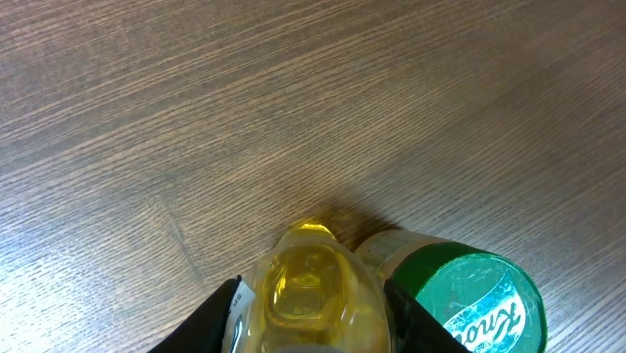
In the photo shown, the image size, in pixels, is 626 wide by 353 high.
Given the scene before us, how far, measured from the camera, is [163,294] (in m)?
0.18

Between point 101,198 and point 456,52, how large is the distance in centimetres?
25.1

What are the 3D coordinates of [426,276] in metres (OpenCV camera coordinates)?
(0.045, 0.040, 0.129)

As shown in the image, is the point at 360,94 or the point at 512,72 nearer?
the point at 360,94

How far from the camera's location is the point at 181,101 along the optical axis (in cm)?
19.3

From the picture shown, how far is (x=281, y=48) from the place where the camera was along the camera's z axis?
0.21m

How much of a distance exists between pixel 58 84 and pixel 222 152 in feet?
0.32

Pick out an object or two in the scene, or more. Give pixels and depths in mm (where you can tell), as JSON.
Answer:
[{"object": "green-lidded jar", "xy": [465, 298], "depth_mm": 128}, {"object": "bottle", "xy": [311, 282]}]

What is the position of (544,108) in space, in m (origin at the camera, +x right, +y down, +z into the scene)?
(0.176, -0.052, 0.244)

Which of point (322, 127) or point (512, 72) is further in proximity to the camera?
point (512, 72)

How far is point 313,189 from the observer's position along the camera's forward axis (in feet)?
0.68

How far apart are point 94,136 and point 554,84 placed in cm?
32.1

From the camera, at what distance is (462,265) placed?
0.13 m

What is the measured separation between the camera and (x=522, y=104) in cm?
24.0

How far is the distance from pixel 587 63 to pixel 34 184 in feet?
1.28

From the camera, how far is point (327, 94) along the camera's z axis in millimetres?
211

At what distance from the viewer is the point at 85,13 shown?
0.19 metres
